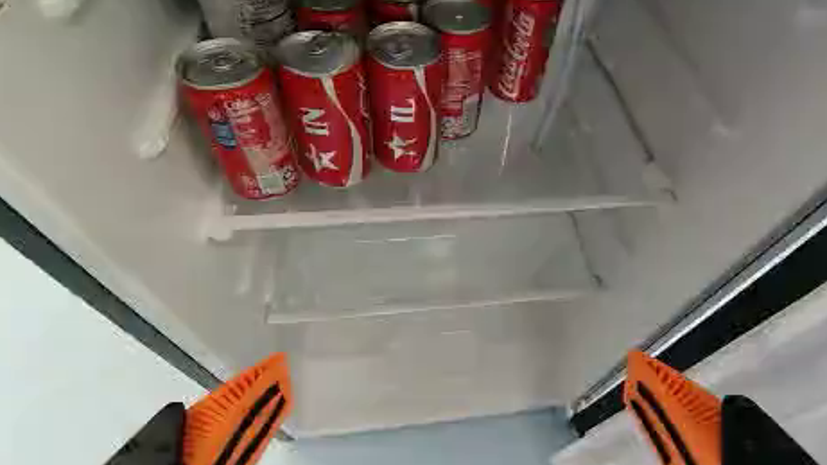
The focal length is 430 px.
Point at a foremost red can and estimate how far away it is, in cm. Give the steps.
Pixel: (228, 90)
Edges: (208, 137), (276, 98)
Apparent size = sqrt((276 - 208)**2 + (137 - 98)**2) = 78 px
Real size ~ 5.2 cm
Distance = focal length * real size / apparent size = 430 * 5.2 / 78 = 28.7 cm
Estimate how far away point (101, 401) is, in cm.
61.4
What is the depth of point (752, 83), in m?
0.289
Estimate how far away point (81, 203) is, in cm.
20.6
